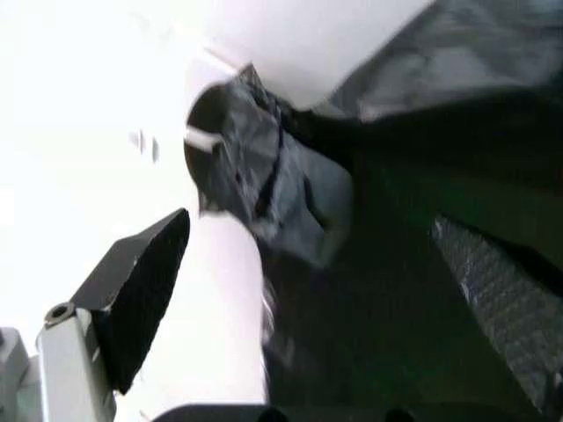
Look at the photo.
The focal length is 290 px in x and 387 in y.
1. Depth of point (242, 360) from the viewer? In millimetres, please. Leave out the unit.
284
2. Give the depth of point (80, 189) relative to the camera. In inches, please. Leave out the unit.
10.3
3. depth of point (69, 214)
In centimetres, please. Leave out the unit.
27.3
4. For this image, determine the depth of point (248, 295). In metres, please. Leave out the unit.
0.244
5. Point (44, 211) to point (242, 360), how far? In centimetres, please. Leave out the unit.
22.9
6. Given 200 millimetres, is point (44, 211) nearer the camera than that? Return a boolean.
False
